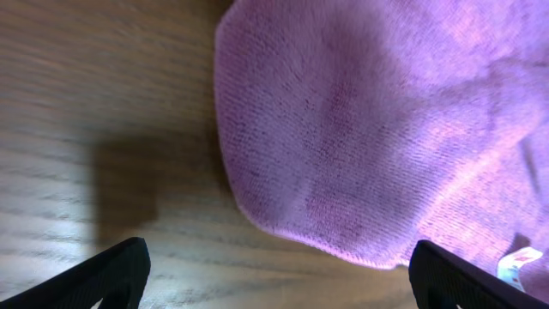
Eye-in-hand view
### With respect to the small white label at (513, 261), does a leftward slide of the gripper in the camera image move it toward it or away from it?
away from it

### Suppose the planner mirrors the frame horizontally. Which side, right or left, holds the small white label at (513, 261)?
left

